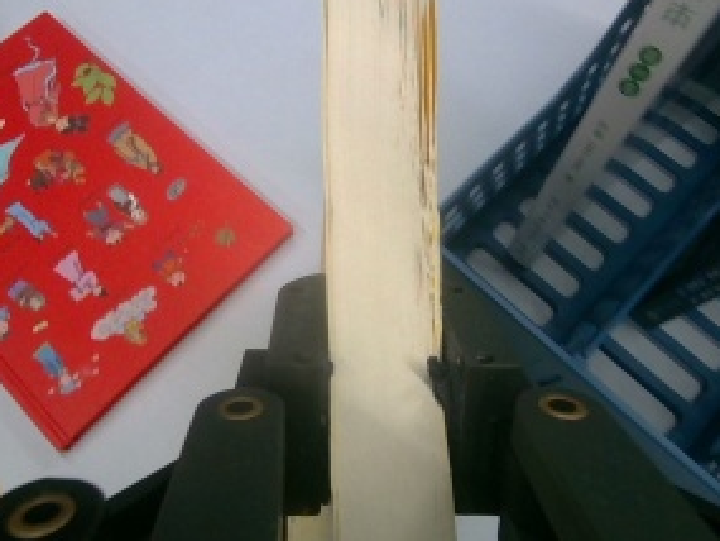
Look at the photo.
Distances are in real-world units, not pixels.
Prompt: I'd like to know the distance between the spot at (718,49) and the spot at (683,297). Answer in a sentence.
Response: As the crow flies, the spot at (718,49) to the spot at (683,297) is 12.3 cm.

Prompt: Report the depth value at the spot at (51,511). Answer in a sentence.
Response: The photo places the spot at (51,511) at a depth of 5.6 cm.

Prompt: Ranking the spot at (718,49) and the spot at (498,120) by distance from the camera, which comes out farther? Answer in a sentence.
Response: As for the spot at (718,49) and the spot at (498,120), the farther away is the spot at (498,120).

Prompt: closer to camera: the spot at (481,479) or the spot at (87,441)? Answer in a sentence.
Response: Checking the spot at (481,479) against the spot at (87,441), the one with less depth is the spot at (481,479).

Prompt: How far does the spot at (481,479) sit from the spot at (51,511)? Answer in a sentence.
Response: In the real scene, the spot at (51,511) and the spot at (481,479) are separated by 5.6 cm, point to point.

